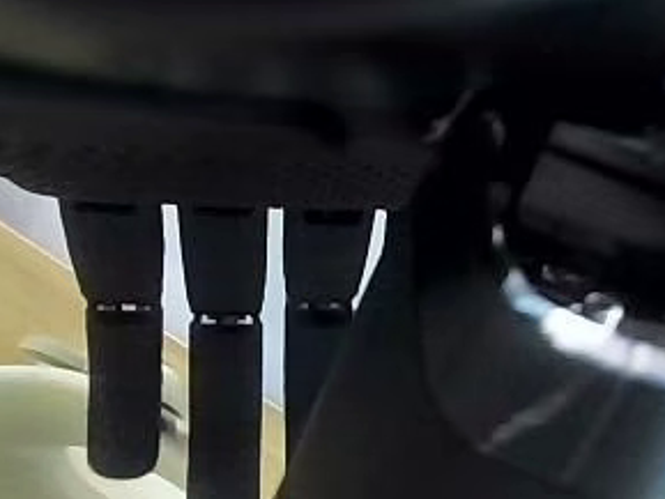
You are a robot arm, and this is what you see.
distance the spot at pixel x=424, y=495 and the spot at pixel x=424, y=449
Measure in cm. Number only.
0.5

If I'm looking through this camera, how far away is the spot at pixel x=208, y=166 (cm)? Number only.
7.1

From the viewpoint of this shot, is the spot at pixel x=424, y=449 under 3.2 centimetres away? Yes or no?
no

